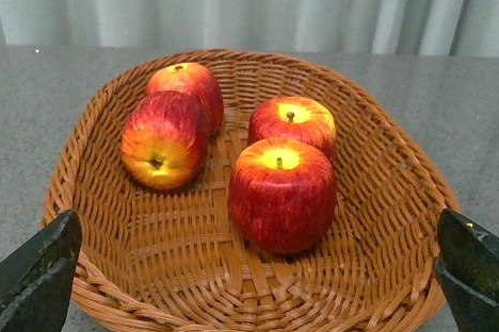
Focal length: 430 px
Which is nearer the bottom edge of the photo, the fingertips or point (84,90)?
the fingertips
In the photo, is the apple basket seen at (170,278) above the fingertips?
no
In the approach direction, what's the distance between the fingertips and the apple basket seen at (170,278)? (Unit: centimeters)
9.8
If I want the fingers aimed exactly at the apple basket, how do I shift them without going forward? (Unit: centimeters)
left by 3.5 and down by 13.6
